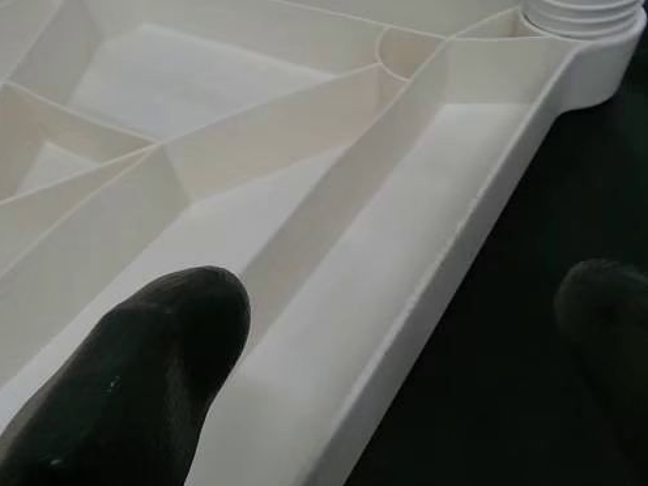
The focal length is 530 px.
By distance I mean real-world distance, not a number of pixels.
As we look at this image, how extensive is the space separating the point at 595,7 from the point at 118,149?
0.627 ft

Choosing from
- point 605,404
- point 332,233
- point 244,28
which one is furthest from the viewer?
point 244,28

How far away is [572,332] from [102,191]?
5.95 inches

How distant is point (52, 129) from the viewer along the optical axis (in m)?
0.23

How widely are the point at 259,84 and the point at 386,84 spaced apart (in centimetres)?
7.2

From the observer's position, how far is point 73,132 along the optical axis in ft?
0.74

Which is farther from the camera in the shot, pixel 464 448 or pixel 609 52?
pixel 609 52

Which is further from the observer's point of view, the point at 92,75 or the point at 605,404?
the point at 92,75

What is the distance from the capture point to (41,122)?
0.770 feet

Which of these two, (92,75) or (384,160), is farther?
(92,75)

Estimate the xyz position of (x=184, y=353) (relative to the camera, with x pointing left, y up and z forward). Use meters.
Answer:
(0.020, -0.016, 0.076)

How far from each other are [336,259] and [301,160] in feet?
0.18

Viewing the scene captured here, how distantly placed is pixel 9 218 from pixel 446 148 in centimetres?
16.1

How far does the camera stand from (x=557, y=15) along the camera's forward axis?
0.20 metres

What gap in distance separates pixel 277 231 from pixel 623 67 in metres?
0.17

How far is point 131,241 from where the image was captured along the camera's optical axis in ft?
0.64

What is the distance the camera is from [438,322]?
169 millimetres

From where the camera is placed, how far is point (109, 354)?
6.6cm

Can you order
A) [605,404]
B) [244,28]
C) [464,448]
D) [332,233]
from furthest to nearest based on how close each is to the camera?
[244,28], [332,233], [464,448], [605,404]

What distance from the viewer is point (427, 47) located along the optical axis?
0.22 meters

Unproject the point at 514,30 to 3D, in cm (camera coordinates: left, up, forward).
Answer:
(-8.1, 9.1, 22.3)

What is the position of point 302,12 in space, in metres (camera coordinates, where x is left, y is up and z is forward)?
(0.010, 0.106, 0.247)

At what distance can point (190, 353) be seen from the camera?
7.8 centimetres
